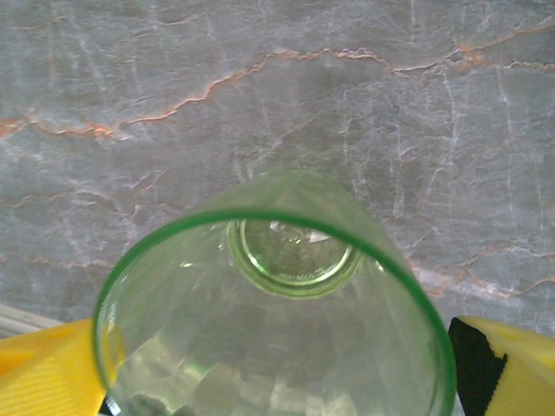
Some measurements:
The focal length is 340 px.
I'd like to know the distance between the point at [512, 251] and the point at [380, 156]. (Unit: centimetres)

About 7cm.

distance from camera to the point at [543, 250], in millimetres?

About 147mm.

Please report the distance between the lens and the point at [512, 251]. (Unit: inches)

About 6in.

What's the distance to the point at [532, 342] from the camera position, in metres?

About 0.07m.

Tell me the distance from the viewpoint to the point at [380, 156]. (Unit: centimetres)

About 15cm.

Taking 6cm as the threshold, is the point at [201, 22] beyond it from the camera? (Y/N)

Y.

